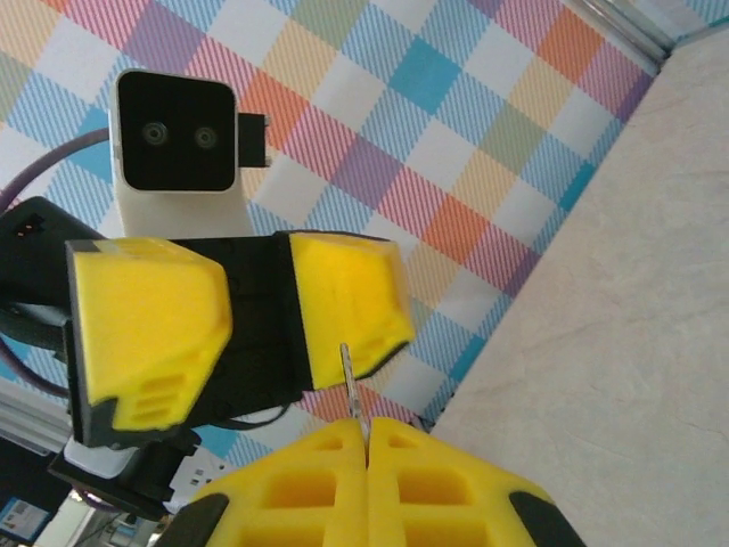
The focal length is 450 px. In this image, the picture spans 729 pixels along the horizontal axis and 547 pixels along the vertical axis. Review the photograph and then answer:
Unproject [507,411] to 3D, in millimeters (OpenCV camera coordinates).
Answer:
(190, 176, 572)

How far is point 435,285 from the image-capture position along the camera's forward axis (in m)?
0.754

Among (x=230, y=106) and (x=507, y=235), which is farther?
(x=507, y=235)

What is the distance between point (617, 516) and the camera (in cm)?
37.4

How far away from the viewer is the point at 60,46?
2.057ft

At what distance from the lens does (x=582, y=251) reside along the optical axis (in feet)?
1.993

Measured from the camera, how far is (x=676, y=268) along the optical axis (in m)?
0.455

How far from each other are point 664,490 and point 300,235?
0.375 meters

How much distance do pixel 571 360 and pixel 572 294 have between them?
0.334ft

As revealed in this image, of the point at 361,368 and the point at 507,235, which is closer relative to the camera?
the point at 361,368

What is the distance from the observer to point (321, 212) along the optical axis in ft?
2.326

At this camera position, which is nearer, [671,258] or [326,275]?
[326,275]

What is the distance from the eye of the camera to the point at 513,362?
61.6cm

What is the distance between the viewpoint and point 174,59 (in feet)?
2.125

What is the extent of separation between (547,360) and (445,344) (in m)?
0.234

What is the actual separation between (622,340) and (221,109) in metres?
0.462

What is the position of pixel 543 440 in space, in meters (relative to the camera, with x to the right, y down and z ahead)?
(0.205, 0.183, 0.493)

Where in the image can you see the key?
[353, 382]
